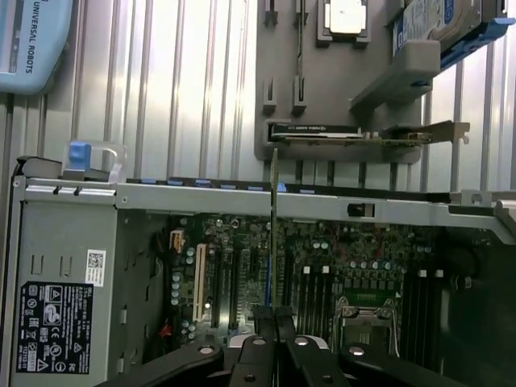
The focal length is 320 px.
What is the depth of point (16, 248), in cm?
21.9
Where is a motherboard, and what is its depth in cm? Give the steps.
Pixel: (347, 274)
Edge pixels: (172, 277), (420, 290)
Size in pixels = √((420 - 172)² + (290 - 277)²) = 248 px
Physical size ≈ 29.3 cm
Depth = focal length × physical size / size in pixels = 320 × 29.3 / 248 = 37.8 cm
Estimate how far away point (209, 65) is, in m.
0.392
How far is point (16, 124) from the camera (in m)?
0.380
